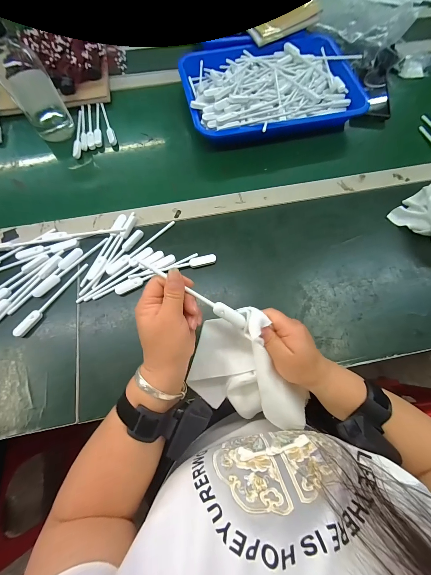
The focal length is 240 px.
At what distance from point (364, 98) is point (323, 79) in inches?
4.12

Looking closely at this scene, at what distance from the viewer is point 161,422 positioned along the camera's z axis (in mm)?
259

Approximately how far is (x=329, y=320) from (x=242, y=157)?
41.0 centimetres

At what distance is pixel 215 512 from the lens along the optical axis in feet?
0.66

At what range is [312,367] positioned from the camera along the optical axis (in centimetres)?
26.9

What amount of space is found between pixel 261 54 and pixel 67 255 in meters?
0.63

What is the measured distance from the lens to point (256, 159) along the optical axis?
558 mm

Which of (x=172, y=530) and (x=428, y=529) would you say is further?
(x=172, y=530)

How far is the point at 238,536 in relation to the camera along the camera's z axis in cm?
19.0

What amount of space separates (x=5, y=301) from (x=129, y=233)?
0.21 m

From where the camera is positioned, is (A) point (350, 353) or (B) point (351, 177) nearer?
(A) point (350, 353)

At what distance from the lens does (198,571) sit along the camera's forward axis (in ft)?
0.54

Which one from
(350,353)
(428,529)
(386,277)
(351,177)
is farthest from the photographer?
(351,177)

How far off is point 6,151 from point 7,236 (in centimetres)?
23.1

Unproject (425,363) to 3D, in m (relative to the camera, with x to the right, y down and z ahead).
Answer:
(0.994, 0.358, 1.128)

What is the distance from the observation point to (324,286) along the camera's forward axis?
1.269ft

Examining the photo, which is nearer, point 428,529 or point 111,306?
point 428,529

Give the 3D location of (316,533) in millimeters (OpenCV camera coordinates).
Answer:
(74, 180, 174)

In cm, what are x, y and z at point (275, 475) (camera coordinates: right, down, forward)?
(5.9, 18.3, 23.2)

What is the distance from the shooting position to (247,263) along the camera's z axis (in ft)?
1.32

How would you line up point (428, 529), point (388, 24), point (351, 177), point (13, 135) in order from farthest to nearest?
point (388, 24), point (13, 135), point (351, 177), point (428, 529)

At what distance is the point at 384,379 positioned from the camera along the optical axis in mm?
1034

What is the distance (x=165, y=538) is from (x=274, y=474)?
0.357 ft
